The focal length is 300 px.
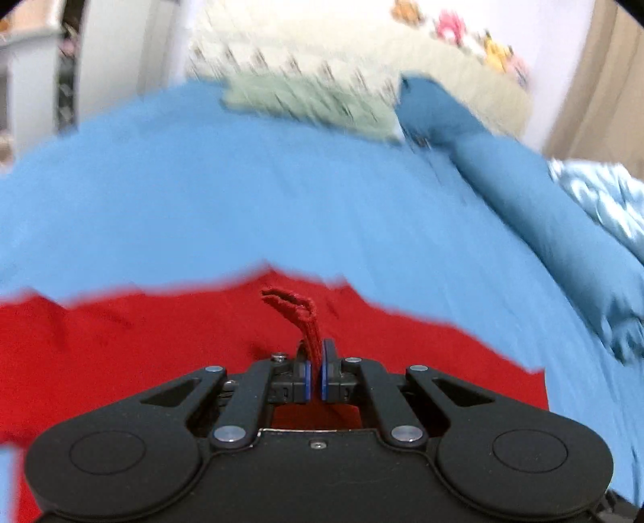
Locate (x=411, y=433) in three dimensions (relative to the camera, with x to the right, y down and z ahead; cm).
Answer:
(2.0, 3.5, 6.1)

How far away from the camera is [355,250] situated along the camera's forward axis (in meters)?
0.404

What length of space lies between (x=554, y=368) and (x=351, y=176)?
1.743ft

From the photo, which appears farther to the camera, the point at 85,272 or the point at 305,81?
the point at 305,81

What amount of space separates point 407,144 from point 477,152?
289 millimetres

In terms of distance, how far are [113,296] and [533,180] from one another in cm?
93.2

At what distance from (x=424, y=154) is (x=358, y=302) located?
921 mm

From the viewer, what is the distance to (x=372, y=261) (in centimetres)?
39.7

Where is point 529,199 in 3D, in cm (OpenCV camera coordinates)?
(53.9, -21.5, 61.9)

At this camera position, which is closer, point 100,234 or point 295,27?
point 100,234

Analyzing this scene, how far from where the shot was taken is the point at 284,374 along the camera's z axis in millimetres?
110

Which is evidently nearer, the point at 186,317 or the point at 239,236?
the point at 186,317

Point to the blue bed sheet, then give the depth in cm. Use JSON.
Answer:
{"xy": [250, 200], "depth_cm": 41.9}

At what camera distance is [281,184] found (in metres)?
0.486

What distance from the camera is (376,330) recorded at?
0.295 m

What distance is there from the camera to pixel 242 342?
244mm

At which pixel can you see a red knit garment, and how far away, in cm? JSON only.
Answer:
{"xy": [133, 345], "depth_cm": 20.6}

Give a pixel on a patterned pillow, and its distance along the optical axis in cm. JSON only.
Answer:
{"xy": [290, 60], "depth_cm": 104.4}

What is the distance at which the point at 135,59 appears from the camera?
2.541ft

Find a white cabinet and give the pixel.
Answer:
(36,81)

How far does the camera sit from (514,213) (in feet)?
2.145
